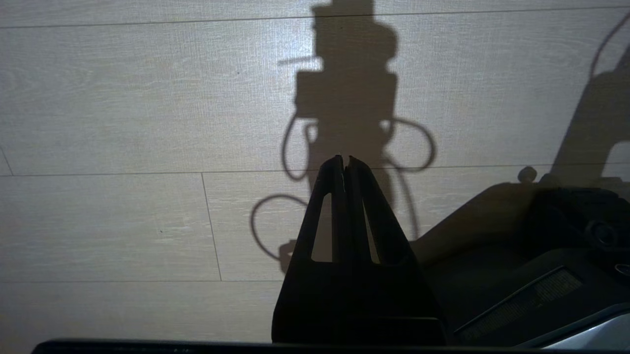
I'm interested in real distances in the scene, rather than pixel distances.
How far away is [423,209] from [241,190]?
0.274m

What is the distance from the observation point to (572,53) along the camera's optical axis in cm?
39.3

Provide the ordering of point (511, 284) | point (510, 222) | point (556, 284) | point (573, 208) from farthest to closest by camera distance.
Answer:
point (510, 222) > point (573, 208) > point (511, 284) > point (556, 284)

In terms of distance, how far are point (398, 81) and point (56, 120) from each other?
1.550 feet

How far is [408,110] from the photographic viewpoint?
42.5 centimetres

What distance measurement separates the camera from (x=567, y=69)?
400mm

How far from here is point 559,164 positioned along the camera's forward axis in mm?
449

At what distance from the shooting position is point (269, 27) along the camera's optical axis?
388 millimetres

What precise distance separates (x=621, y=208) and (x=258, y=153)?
448 millimetres

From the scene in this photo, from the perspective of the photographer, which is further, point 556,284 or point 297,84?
point 297,84

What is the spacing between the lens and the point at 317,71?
407 millimetres

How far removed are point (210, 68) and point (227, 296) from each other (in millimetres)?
377

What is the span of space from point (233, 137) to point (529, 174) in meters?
0.427

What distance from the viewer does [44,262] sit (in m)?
0.537

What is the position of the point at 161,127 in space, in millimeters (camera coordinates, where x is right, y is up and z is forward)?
(-215, 76, 439)

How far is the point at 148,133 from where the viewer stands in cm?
44.2

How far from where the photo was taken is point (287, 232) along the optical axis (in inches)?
19.74

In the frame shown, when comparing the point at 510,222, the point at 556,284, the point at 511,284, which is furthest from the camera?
the point at 510,222

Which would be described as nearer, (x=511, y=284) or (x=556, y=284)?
(x=556, y=284)

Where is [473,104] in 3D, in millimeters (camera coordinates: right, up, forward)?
(208, 103, 420)

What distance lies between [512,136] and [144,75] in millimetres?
502

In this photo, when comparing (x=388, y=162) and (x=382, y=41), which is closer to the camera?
(x=382, y=41)

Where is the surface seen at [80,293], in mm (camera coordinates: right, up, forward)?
(-422, -199, 562)
